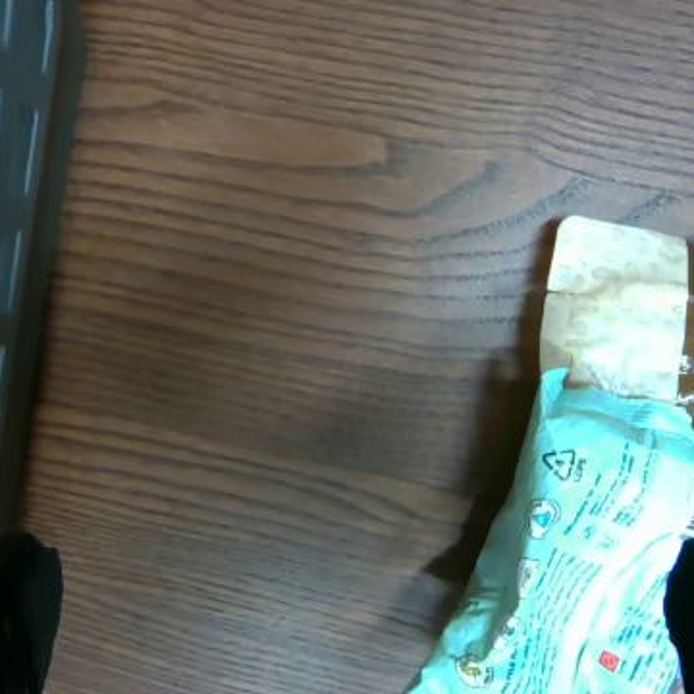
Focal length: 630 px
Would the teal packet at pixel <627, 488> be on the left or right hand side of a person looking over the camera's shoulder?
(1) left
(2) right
2
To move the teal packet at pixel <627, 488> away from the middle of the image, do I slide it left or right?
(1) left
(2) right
2
